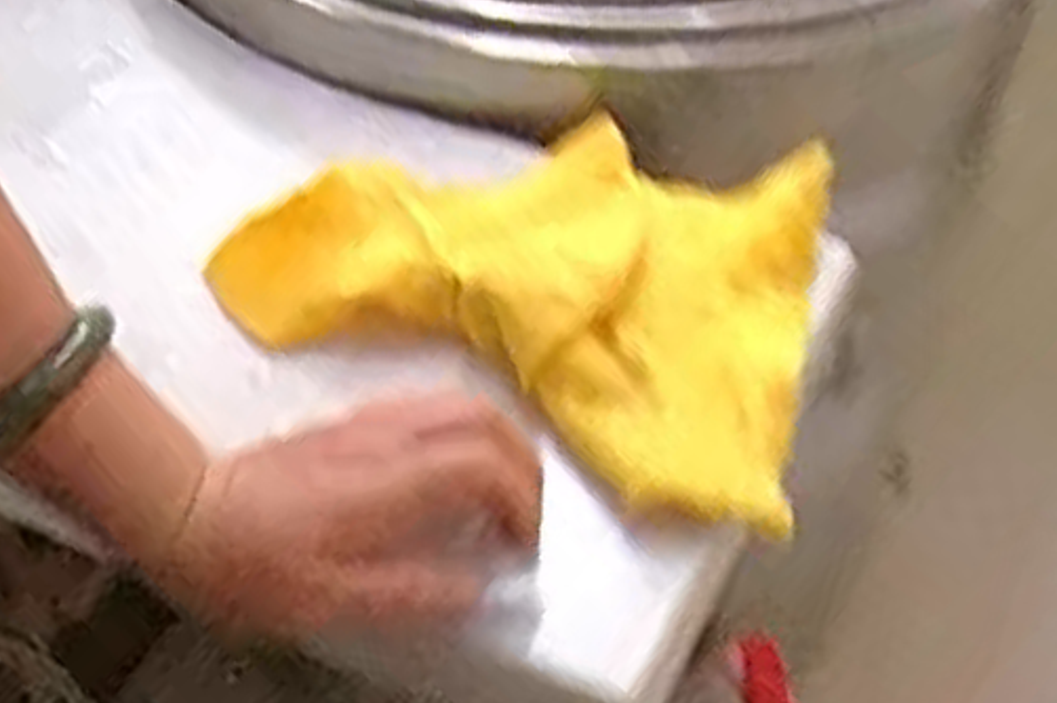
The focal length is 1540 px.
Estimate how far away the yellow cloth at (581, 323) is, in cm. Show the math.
Edge pixels: (204, 267), (808, 343)
Actual size: about 24.7 cm
Size in the image = sqrt((808 - 204)^2 + (343 - 267)^2) = 609 px
Depth = focal length * actual size / size in the image = 1540 * 24.7 / 609 = 62.5 cm
